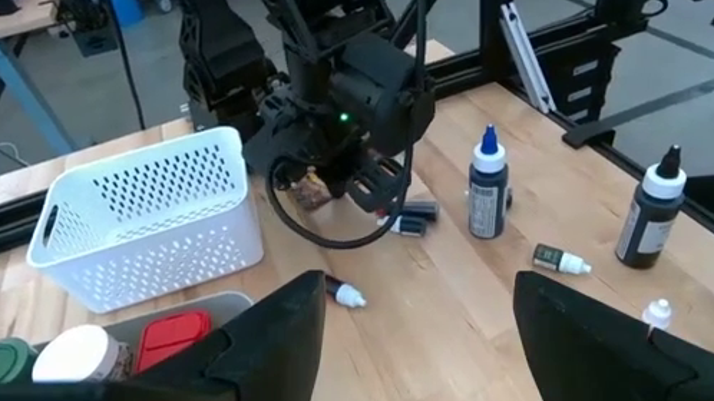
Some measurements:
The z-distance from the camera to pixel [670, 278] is 0.38 m.
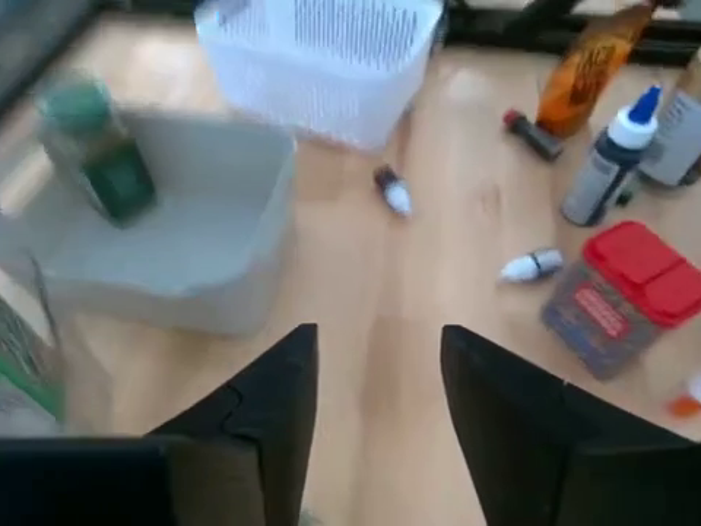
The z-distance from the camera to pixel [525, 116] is 0.46 m.
